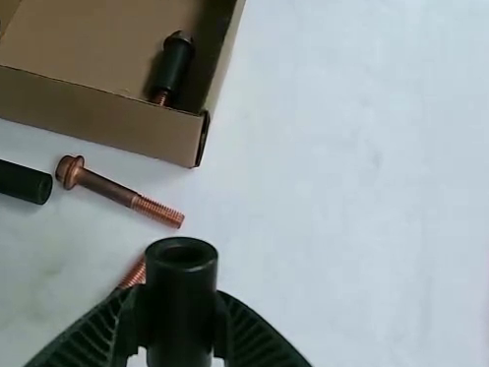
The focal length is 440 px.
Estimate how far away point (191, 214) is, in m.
0.26
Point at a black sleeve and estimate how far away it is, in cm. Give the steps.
Pixel: (182, 294)
Edges: (149, 310), (216, 310)
Apparent span = 216 - 149 = 67 px
Actual span ≈ 2.0 cm
Depth = focal length * actual span / apparent span = 440 * 2.0 / 67 = 13.1 cm
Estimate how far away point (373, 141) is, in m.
0.28
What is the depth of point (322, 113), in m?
0.29
